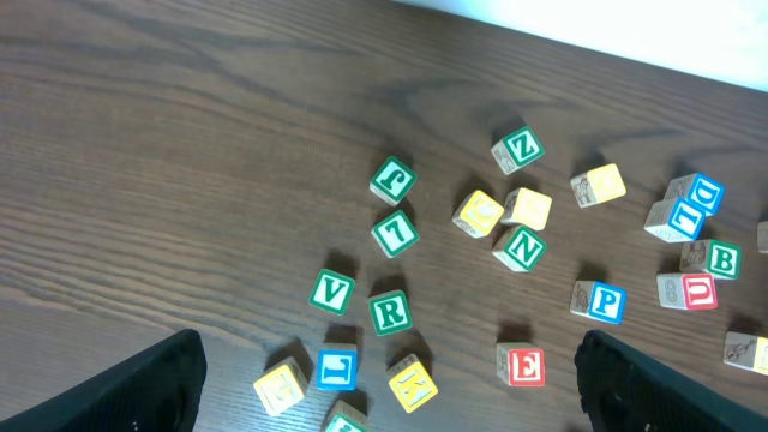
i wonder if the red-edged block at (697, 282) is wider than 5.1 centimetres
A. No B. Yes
A
